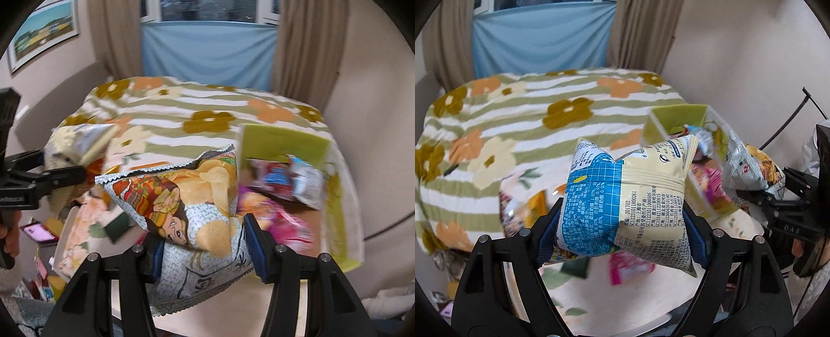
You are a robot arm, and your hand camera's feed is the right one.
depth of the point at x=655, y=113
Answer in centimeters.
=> Looks like 40.0cm.
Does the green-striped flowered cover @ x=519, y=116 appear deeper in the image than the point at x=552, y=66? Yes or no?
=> no
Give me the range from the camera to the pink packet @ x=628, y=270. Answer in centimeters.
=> I'd say 25.3cm.
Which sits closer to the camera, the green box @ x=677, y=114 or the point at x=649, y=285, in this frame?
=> Pretty sure it's the point at x=649, y=285.
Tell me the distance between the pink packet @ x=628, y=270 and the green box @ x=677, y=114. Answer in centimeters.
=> Roughly 42.2cm.
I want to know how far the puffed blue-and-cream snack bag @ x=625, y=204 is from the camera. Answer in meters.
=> Looks like 0.076m.
